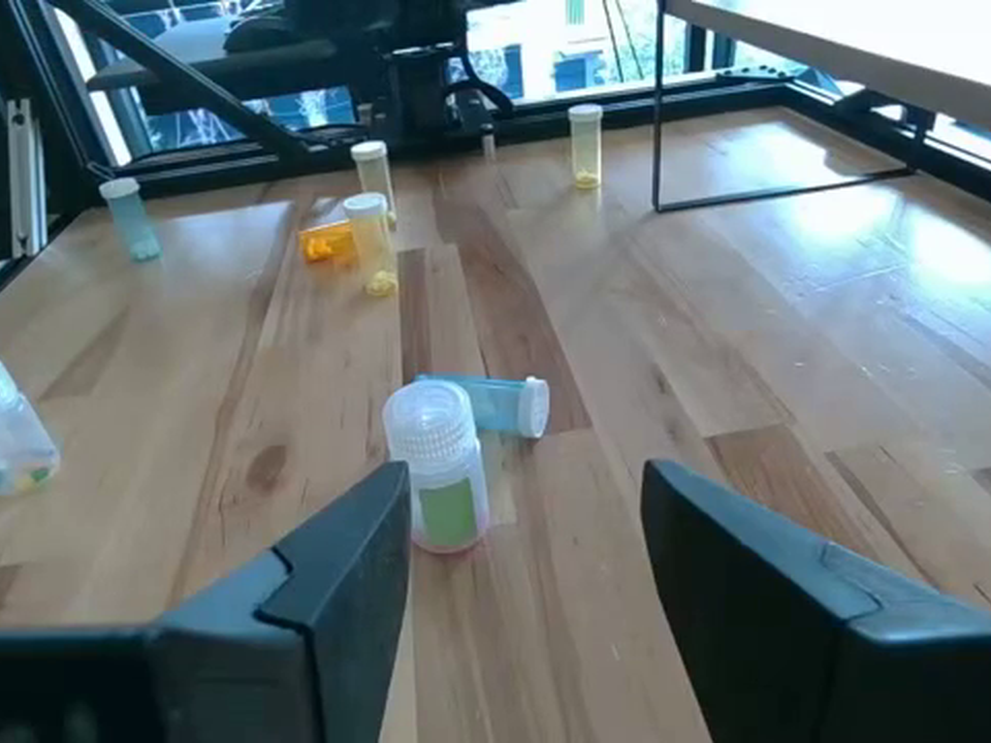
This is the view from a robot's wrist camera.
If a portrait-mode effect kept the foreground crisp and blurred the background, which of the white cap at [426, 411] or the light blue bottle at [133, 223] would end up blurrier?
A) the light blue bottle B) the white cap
A) the light blue bottle
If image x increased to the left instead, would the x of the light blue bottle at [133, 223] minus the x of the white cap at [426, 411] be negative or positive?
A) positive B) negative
A) positive
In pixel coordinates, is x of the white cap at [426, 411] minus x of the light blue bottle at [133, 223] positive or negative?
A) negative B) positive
B) positive
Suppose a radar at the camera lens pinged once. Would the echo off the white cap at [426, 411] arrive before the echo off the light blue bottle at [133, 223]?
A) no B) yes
B) yes
